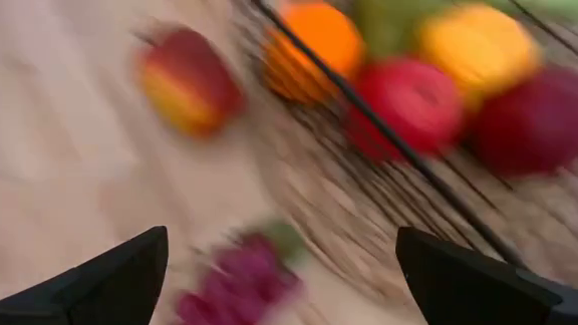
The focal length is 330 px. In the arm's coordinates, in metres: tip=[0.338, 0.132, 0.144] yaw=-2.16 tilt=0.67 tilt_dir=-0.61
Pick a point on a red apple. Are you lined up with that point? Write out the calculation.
Red apple: pixel (525, 125)
Going straight down, the gripper lands at: (269, 262)
Offset right in the image: about 0.180 m
Offset up in the image: about 0.093 m
Image right, in the arm's axes = (cos(yaw), sin(yaw)) = (cos(-2.16), sin(-2.16)) = (-0.556, -0.831)
Image up, in the arm's axes = (-sin(yaw), cos(yaw)) = (0.831, -0.556)
Move = offset right * image right + offset up * image up = 0.180 * (-0.556, -0.831) + 0.093 * (0.831, -0.556) = (-0.023, -0.201) m
New position = tip + move = (0.338, 0.132) + (-0.023, -0.201) = (0.315, -0.069) m
Distance to move = sqrt((-0.023)^2 + (-0.201)^2) = 0.202 m
Lined up (within 0.02 m)? 0.202 >= 0.02, so no
